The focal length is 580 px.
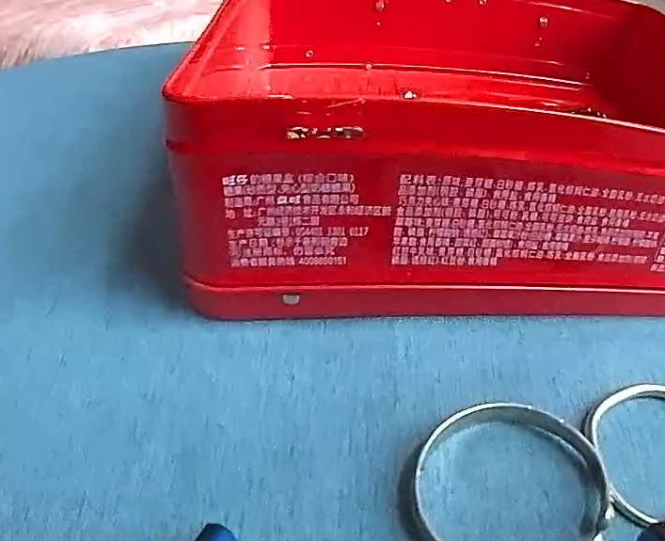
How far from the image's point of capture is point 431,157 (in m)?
0.135

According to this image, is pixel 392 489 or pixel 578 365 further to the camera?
pixel 578 365

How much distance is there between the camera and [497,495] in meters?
0.122

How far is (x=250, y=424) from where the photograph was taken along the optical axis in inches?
5.43

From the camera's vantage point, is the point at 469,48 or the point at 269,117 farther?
the point at 469,48

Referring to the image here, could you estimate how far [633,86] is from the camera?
314mm

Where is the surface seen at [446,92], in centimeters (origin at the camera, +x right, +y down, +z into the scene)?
(6.1, -10.4, 31.8)

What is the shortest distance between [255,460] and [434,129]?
87mm

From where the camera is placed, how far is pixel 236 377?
15.0 cm

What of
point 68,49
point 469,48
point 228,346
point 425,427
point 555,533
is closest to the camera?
point 555,533

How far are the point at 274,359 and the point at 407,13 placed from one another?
0.246m

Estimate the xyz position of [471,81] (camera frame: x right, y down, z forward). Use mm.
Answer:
(79, -117, 333)

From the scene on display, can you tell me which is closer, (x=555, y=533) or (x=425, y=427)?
(x=555, y=533)

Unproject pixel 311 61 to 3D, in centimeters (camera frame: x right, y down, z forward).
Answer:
(-1.6, -12.7, 33.6)

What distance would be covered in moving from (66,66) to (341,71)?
0.210 metres

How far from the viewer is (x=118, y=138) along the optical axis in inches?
10.47

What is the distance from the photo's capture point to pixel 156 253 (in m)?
0.192

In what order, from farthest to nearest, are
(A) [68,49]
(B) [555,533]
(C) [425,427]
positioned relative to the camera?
(A) [68,49]
(C) [425,427]
(B) [555,533]

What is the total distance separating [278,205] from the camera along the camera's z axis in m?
0.143

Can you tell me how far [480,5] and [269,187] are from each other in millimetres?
243

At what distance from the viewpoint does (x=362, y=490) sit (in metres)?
0.124

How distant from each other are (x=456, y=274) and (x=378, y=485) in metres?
0.063

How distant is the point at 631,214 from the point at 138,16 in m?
0.669
